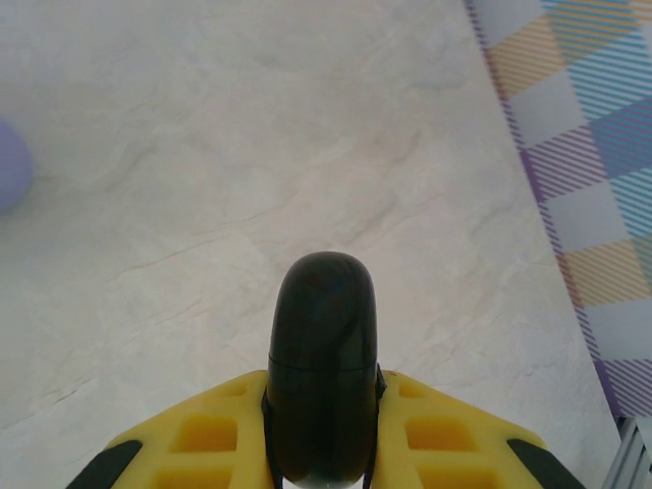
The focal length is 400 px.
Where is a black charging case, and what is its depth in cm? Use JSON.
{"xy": [322, 326], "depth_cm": 7.0}
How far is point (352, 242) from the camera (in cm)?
31.8
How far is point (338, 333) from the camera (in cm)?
7.0
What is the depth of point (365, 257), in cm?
32.2
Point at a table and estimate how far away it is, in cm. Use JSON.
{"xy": [203, 152], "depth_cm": 25.5}
